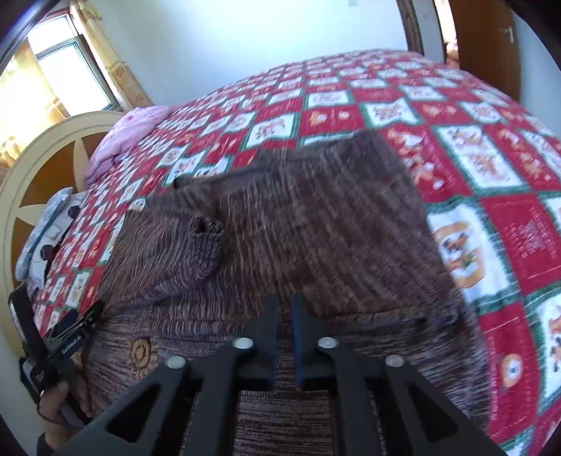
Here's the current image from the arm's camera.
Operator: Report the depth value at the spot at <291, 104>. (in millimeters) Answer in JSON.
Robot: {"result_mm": 376}
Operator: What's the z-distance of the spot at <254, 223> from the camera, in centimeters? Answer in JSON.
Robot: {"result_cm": 18.1}
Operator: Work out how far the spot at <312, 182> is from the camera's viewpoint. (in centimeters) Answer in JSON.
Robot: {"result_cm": 19.1}
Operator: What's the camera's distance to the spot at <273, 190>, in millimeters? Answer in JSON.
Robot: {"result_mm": 201}
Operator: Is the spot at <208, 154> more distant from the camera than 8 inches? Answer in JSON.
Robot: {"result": true}
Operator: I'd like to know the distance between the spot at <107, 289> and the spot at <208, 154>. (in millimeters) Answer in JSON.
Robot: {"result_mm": 289}
